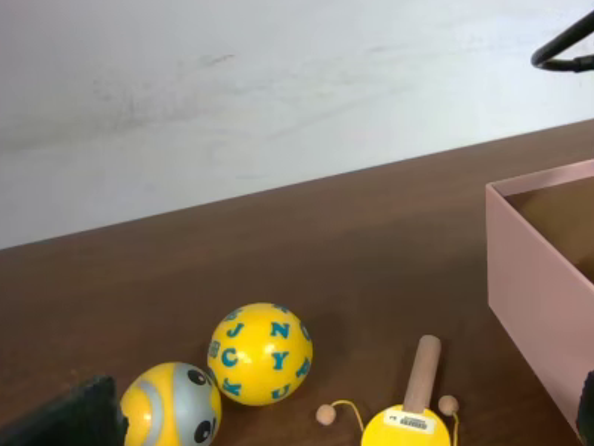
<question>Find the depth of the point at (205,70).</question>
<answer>55.4 centimeters</answer>
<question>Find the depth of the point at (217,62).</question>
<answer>55.2 centimeters</answer>
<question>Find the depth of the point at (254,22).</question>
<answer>53.6 centimeters</answer>
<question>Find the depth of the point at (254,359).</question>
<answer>28.3 centimeters</answer>
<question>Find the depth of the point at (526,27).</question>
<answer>55.4 centimeters</answer>
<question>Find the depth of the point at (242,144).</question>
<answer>59.6 centimeters</answer>
